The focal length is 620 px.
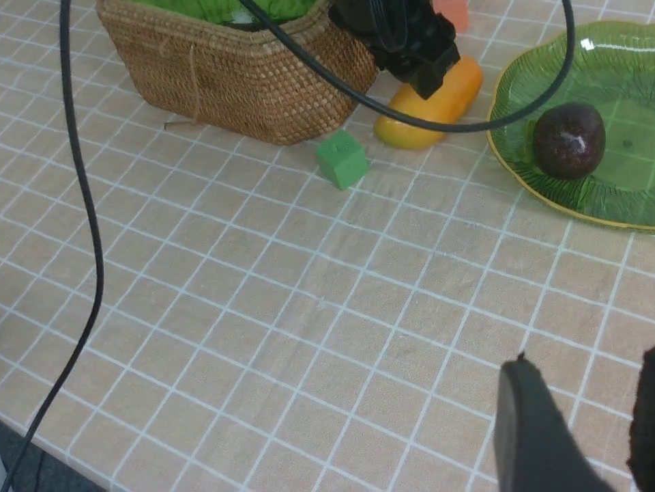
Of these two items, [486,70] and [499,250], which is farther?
[486,70]

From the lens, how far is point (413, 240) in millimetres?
542

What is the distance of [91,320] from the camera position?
0.54 metres

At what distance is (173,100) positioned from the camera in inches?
26.51

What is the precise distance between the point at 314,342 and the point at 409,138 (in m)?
0.22

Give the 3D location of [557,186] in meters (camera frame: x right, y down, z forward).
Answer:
(0.200, -0.051, 0.536)

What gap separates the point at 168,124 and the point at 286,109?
0.17m

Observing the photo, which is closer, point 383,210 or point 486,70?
point 383,210

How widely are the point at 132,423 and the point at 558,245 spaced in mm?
374

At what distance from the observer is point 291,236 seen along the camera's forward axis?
22.42 inches

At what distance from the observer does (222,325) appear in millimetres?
529

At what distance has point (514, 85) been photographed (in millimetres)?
583

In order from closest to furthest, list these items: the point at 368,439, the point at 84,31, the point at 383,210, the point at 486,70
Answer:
1. the point at 368,439
2. the point at 383,210
3. the point at 486,70
4. the point at 84,31

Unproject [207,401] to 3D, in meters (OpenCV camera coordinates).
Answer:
(-0.095, 0.123, 0.492)

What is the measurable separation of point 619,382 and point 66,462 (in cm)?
42.4

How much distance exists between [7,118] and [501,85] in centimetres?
57.4

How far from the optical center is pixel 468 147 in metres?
0.59

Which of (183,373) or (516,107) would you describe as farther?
(516,107)

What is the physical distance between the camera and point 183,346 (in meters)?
0.53

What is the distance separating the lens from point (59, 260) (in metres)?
0.61

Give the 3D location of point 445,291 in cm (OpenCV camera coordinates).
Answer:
(9.8, 3.7, 50.7)

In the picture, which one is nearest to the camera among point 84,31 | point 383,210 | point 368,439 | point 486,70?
point 368,439

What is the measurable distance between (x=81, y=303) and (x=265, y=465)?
241 mm
